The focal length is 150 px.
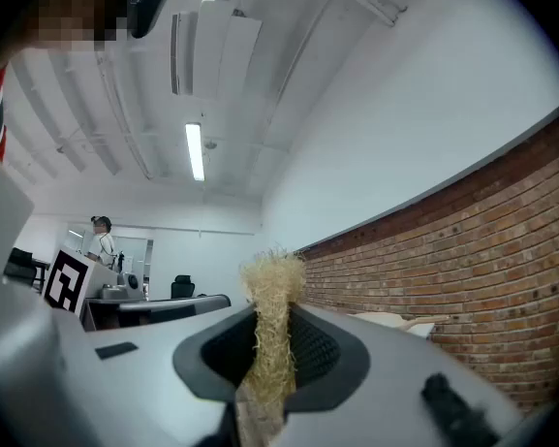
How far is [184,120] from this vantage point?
1919 millimetres

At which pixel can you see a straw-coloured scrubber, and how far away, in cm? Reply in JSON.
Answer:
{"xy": [272, 273], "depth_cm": 9.8}

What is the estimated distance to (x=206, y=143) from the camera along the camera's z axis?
6.319 ft

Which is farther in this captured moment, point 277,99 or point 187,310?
point 277,99

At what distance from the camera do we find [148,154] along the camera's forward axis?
2.389 meters

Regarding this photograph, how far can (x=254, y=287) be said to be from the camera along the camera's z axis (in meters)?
0.095

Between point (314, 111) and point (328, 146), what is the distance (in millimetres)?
734

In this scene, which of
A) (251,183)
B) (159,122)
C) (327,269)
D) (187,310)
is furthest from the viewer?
(251,183)

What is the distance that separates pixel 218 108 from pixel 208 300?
2627 millimetres

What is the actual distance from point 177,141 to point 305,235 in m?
2.895

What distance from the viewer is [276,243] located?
2643mm

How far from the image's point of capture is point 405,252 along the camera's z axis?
79.0 cm

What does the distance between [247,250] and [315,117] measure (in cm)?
290.4

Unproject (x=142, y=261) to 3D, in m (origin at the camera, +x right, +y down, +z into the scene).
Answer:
(-3.251, 0.865, 2.620)

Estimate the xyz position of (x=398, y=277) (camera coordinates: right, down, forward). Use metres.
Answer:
(0.813, 0.356, 0.803)

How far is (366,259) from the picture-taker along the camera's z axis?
107.9cm

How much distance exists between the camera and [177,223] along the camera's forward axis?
2.958m

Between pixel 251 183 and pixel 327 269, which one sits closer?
pixel 327 269
